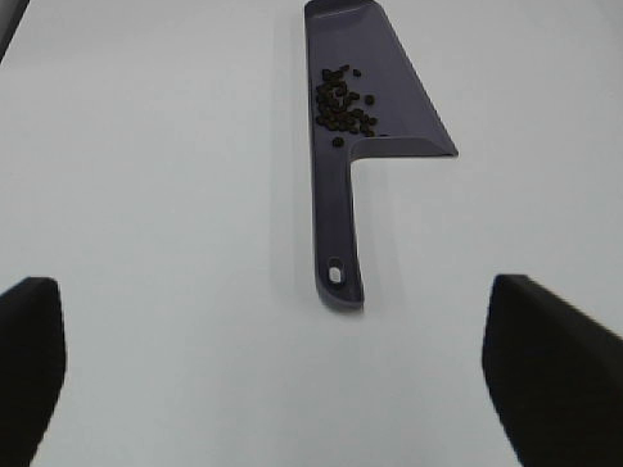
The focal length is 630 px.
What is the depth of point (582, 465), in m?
0.090
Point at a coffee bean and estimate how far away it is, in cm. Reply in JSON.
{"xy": [342, 103], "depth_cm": 54.3}
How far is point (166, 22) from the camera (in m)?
0.619
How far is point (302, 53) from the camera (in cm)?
58.8
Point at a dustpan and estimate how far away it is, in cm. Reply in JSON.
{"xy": [374, 41], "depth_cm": 59.8}
